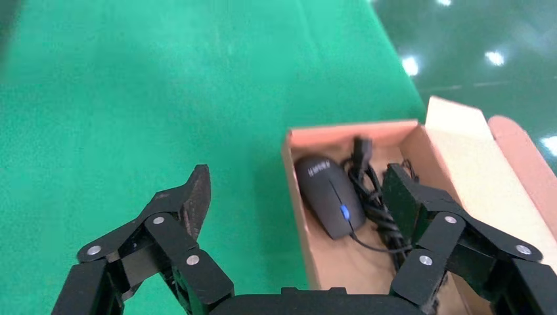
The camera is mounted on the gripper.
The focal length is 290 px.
How long does the mouse measure from end to end?
Answer:
Best guess, 9.6 cm.
How wide is the mouse where the fingers would close on it?
Answer:
5.5 cm wide.
Which is farther out, the box at (451, 150) or the mouse?
Answer:
The box is further.
